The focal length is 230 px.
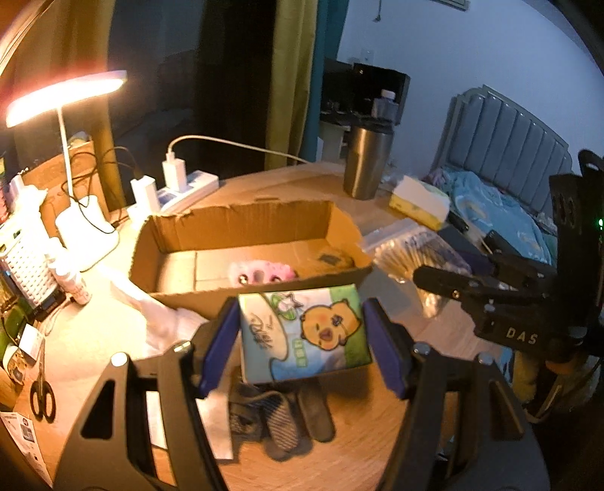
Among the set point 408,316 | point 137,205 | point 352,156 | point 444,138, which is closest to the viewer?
point 408,316

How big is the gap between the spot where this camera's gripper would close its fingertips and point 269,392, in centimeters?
10.2

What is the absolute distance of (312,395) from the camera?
0.182 metres

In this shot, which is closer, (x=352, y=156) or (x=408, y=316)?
(x=408, y=316)

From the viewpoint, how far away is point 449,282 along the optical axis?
13.4cm

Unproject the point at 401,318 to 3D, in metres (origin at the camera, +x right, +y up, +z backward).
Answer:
(0.127, -0.093, -0.261)

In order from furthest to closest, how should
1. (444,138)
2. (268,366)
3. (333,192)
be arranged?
1. (444,138)
2. (333,192)
3. (268,366)

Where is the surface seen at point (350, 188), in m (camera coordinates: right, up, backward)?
(0.105, 0.116, -0.464)

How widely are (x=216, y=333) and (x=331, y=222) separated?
0.273 meters

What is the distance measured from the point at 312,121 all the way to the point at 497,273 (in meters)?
1.046

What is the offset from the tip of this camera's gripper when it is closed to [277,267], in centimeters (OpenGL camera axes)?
(-2.6, 0.8, -13.4)

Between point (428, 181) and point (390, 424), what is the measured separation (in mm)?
1951

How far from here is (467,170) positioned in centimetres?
158.2

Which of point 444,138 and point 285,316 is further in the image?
point 444,138

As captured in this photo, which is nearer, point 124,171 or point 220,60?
point 124,171

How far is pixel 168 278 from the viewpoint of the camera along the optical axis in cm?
26.3

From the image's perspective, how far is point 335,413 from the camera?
0.570 ft

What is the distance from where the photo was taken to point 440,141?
5.317 ft

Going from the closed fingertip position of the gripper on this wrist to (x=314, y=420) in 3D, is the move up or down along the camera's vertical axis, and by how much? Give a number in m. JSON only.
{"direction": "down", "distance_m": 0.124}

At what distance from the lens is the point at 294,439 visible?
14.4cm

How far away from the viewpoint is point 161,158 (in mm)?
673

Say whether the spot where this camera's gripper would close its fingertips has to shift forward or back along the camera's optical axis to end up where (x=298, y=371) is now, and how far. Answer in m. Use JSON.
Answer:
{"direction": "back", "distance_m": 0.034}

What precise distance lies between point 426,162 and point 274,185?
1.899 m

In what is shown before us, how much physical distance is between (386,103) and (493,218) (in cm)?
112.6

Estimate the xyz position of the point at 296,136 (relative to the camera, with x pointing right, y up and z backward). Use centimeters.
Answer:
(-1.9, 49.4, -97.5)

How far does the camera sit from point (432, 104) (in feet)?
4.788

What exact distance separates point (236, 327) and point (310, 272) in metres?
0.165
